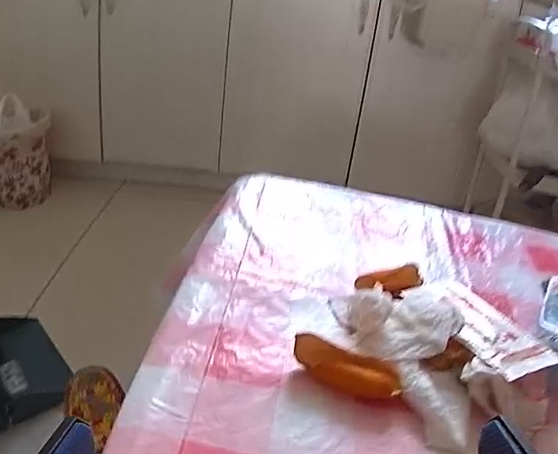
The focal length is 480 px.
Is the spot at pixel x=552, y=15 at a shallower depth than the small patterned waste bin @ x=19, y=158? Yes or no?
yes

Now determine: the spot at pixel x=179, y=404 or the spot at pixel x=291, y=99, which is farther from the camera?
the spot at pixel x=291, y=99

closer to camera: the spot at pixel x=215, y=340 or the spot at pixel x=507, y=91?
the spot at pixel x=215, y=340

